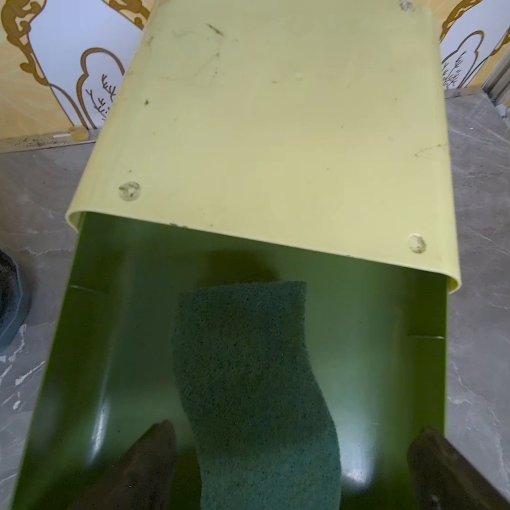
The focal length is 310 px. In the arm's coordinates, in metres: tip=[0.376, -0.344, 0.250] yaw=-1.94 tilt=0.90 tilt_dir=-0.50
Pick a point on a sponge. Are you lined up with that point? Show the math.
Sponge: pixel (252, 400)
Going straight down, the gripper lands at: (269, 433)
Gap right in the image ≈ -0.008 m
Gap up in the image ≈ 0.013 m
Image right, in the arm's axes = (cos(yaw), sin(yaw)) = (cos(-1.94), sin(-1.94)) = (-0.361, -0.933)
Image up, in the arm's axes = (-sin(yaw), cos(yaw)) = (0.933, -0.361)
Move = gap right × image right + gap up × image up = -0.008 × (-0.361, -0.933) + 0.013 × (0.933, -0.361) = (0.015, 0.003) m
Goal = tip + move = (0.376, -0.344) + (0.015, 0.003) = (0.391, -0.341) m
Length of the move = √(0.015² + 0.003²) = 0.015 m
Lined up (within 0.02 m)? 0.015 < 0.02, so yes
